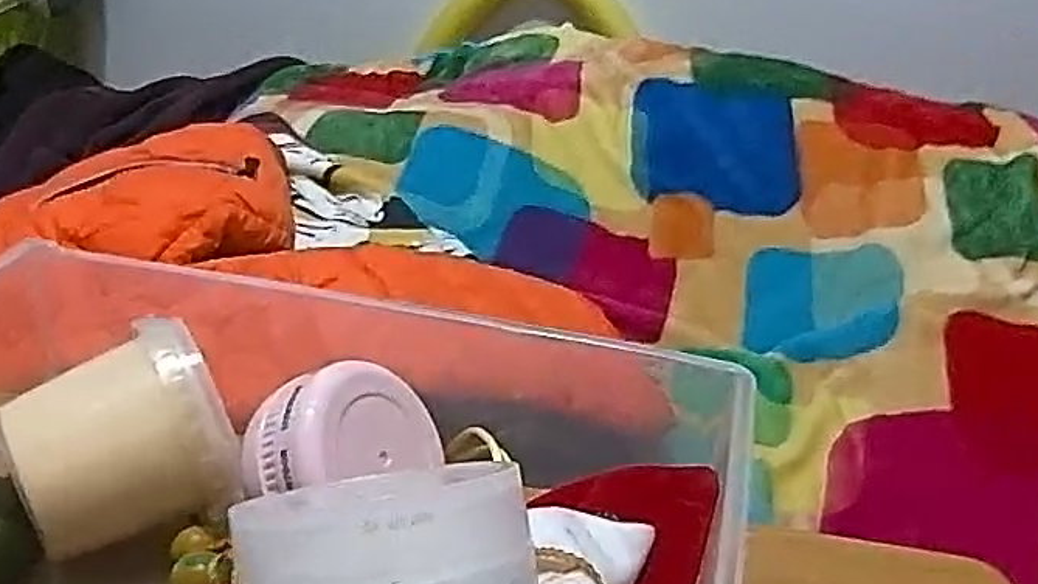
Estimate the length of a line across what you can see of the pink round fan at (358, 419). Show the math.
Actual size ~ 5.7 cm
Endpoints: (244, 439), (427, 408)
Size in pixels = sqrt((427 - 244)**2 + (439 - 408)**2) = 186 px
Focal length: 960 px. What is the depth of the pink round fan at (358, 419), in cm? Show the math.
Distance = focal length * actual size / size in pixels = 960 * 5.7 / 186 = 29.4 cm
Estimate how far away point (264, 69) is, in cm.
104.2
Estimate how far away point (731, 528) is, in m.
0.216
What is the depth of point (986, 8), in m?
1.385
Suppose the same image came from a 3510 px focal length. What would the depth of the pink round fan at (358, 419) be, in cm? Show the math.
Distance = focal length * actual size / size in pixels = 3510 * 5.7 / 186 = 107.6 cm
